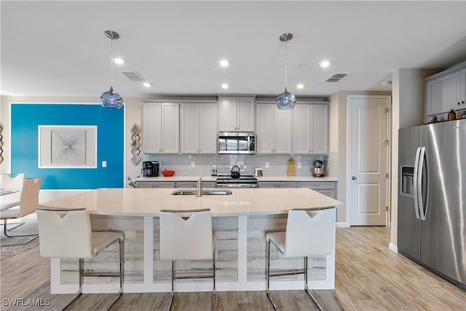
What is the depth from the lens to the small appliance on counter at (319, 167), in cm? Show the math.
Edge pixels: (319, 160), (318, 177)
True span parallel to the image plane ≈ 36.2 cm
Span in pixels = √((319 − 318)² + (177 − 160)²) = 17 px
Focal length ≈ 230 px
Distance = focal length × true span / span in pixels = 230 × 36.2 / 17 = 489.8 cm
